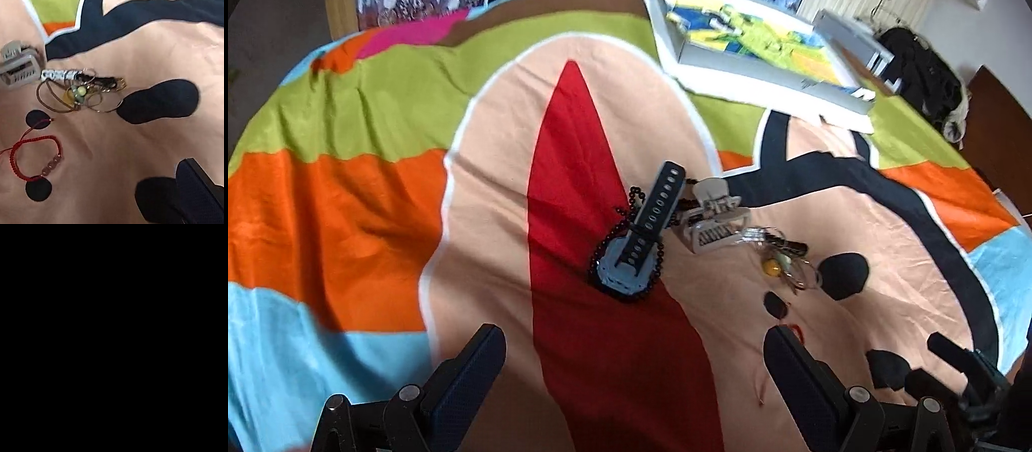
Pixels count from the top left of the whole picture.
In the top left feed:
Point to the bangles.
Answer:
(81,91)

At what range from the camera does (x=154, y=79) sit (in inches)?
11.58

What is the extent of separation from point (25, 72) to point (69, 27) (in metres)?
0.101

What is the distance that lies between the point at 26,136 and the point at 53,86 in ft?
0.288

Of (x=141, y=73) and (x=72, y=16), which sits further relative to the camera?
(x=72, y=16)

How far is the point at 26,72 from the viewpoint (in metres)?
0.295

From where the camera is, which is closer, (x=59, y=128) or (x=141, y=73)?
(x=59, y=128)

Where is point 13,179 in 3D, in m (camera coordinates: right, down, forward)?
(-0.095, 0.069, 0.211)

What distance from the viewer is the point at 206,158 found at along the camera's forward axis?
0.215 meters

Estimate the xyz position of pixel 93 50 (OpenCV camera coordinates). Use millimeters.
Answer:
(-25, -86, 324)

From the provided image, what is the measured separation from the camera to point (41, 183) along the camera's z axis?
0.217m

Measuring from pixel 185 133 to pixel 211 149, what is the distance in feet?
0.109

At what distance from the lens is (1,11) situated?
0.352 meters

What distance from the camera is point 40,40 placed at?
338 mm

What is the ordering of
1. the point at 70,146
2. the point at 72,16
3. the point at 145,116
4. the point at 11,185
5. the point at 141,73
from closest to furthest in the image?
the point at 11,185 → the point at 70,146 → the point at 145,116 → the point at 141,73 → the point at 72,16

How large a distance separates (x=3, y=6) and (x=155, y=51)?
0.904 feet

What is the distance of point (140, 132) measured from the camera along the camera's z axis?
0.248 m

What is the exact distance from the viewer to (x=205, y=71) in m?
0.269

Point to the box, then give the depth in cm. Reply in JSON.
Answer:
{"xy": [18, 66], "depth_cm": 28.8}

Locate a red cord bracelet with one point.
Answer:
[36, 157]
